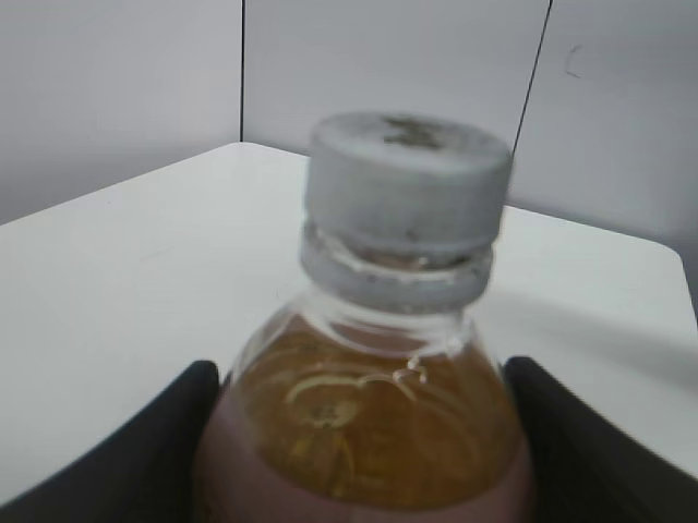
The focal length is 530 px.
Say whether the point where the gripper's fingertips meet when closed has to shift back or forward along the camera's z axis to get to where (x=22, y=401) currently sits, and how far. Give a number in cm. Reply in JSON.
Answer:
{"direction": "forward", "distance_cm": 15.7}

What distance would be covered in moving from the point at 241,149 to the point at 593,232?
0.401 meters

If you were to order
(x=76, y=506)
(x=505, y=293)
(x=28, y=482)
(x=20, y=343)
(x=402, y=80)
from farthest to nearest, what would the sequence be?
1. (x=402, y=80)
2. (x=505, y=293)
3. (x=20, y=343)
4. (x=28, y=482)
5. (x=76, y=506)

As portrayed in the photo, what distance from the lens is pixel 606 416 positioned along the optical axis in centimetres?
31.5

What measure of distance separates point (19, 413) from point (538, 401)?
10.58 inches

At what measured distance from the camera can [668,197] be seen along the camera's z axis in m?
0.519

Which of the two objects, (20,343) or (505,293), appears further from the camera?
(505,293)

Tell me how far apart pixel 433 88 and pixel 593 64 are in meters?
0.152

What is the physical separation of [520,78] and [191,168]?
1.151 feet

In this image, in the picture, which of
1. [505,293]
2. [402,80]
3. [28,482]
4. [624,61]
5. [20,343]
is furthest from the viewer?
[402,80]

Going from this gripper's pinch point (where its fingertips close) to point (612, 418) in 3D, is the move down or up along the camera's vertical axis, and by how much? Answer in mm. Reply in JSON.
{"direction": "down", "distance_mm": 66}

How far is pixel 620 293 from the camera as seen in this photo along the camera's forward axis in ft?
1.444

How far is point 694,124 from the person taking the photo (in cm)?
48.7

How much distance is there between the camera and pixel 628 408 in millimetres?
323

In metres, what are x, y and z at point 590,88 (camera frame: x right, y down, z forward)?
(0.227, -0.146, 0.509)

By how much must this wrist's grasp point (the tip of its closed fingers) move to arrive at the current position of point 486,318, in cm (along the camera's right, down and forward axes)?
(9.7, 1.9, 26.9)

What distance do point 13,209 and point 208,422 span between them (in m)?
0.503

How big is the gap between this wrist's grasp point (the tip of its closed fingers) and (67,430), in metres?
0.209

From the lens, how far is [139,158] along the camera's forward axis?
0.606 metres

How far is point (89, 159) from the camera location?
55.9cm

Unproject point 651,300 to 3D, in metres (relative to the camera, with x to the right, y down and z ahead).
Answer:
(0.244, 0.046, 0.437)

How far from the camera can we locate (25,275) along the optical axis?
37.4 centimetres

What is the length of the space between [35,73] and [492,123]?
43.5cm

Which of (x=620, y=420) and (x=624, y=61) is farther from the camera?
(x=624, y=61)

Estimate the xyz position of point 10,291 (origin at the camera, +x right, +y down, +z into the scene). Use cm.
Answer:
(-22.2, 3.1, 35.6)

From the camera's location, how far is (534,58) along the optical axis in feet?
1.698

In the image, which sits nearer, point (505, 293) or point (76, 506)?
point (76, 506)
